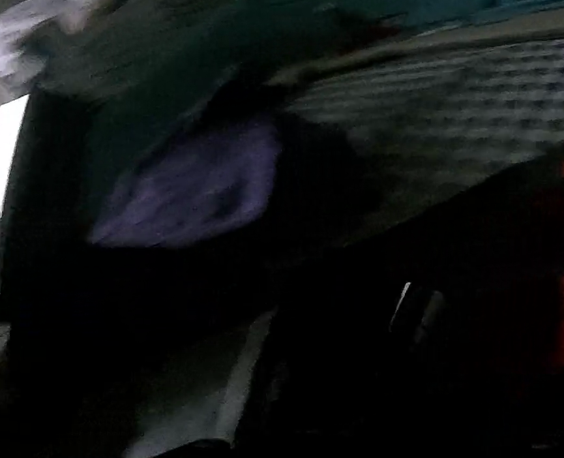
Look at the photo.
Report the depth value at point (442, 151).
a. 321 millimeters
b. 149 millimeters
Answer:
a
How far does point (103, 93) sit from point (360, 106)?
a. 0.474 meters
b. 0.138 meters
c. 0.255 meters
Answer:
a
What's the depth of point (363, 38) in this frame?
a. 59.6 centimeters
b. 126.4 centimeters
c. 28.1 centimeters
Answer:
a
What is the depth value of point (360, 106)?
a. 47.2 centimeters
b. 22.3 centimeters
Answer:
a
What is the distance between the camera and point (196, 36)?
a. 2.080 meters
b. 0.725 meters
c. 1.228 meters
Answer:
b
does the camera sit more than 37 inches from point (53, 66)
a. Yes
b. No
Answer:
b
